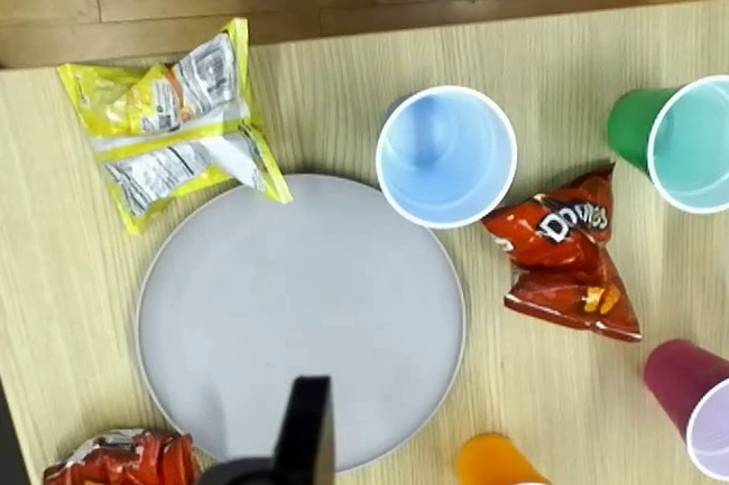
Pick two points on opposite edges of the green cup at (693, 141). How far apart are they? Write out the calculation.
Actual size ≈ 10.0 cm
Opposite edges: (683, 85), (707, 213)
Size in the image = sqrt((707 - 683)^2 + (213 - 85)^2) = 130 px
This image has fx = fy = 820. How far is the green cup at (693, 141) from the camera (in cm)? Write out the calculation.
Depth = focal length * actual size / size in the image = 820 * 10.0 / 130 = 63.1 cm
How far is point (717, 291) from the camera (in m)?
0.720
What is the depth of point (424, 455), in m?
0.737
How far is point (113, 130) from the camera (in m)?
0.578
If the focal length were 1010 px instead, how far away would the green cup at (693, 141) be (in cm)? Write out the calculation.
Depth = focal length * actual size / size in the image = 1010 * 10.0 / 130 = 77.7 cm
